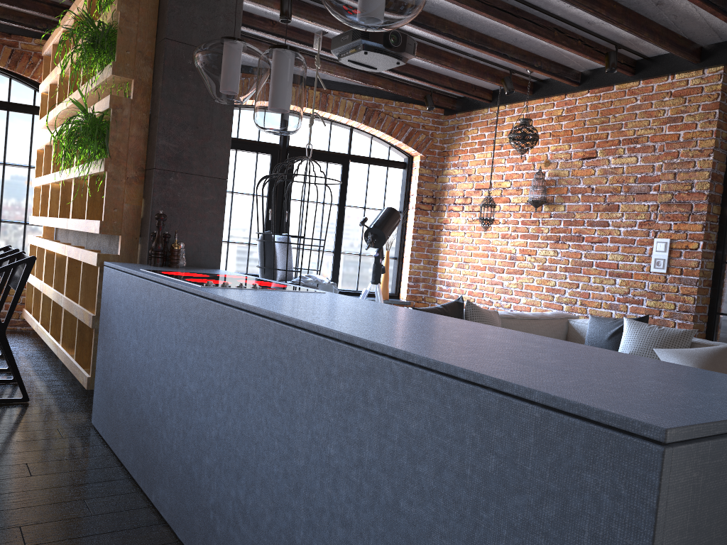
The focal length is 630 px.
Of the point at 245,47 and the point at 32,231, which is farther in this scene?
the point at 32,231

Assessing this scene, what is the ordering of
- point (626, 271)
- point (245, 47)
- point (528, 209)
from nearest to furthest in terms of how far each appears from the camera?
point (245, 47) < point (626, 271) < point (528, 209)

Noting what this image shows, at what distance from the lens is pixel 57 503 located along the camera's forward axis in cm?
229

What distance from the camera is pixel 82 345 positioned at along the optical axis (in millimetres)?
3717

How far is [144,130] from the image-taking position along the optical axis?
11.1 feet

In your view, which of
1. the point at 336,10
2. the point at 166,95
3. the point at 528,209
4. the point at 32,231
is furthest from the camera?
the point at 32,231

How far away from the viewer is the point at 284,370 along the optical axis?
5.08 ft

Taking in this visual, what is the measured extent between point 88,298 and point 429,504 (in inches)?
124

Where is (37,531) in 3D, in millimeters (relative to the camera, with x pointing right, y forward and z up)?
(-1070, 2069, -837)

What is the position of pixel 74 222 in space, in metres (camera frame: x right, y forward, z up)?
(-1.78, 3.87, 0.33)

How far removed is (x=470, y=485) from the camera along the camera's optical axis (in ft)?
3.32

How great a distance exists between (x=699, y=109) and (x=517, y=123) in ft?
5.70

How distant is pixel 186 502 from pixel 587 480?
1.56 meters

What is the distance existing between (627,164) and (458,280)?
210 centimetres

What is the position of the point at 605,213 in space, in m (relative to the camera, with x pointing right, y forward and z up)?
(1.99, 5.17, 0.52)

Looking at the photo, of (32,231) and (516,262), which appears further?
(32,231)

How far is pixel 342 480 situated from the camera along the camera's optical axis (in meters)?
1.31

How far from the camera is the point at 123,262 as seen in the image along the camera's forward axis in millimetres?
3219

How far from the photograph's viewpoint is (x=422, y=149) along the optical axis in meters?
6.78

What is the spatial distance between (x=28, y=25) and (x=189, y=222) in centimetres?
321

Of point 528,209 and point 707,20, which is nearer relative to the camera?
point 707,20

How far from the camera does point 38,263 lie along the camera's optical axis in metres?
5.23

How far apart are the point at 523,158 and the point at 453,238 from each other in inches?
45.7
